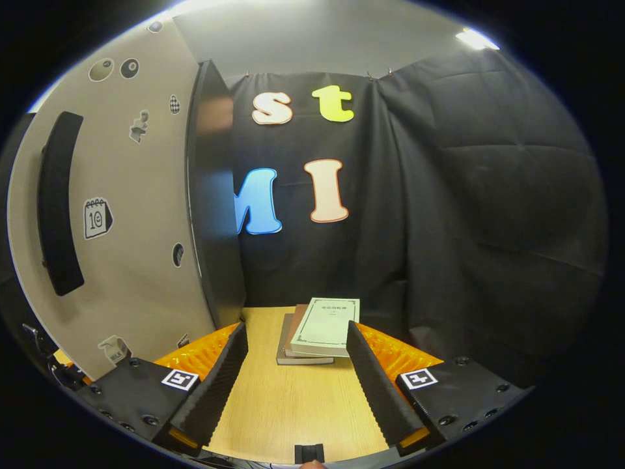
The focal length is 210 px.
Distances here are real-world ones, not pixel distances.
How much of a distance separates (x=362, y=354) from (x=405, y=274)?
79.9cm

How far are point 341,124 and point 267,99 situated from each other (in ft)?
1.127

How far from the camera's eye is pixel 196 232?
1.083ft

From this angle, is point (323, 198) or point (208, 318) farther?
point (323, 198)

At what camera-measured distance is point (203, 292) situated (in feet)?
1.152

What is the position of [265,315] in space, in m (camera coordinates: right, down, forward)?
(-0.171, 0.347, 0.715)

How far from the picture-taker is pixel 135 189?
18.2 cm

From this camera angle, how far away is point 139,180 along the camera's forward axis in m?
0.188

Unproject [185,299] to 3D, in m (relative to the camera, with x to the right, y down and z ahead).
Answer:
(-0.211, 0.123, 0.285)

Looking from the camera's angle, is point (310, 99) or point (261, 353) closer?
point (261, 353)

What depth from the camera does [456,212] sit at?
1.842 feet

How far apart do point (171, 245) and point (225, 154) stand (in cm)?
37.1

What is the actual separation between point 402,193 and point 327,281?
511mm

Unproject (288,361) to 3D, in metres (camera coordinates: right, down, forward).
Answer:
(-0.057, 0.379, 0.450)

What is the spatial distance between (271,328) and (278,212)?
19.16 inches

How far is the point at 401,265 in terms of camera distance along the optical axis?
2.602ft

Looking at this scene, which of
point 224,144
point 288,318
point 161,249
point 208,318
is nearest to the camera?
point 161,249

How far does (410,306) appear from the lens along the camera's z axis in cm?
73.6

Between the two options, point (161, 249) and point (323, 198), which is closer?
point (161, 249)

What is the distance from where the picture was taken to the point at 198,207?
1.078ft

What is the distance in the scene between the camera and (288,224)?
804 mm

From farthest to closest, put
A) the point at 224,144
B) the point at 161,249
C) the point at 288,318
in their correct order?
the point at 288,318 → the point at 224,144 → the point at 161,249

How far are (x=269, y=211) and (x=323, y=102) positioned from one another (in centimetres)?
60.5
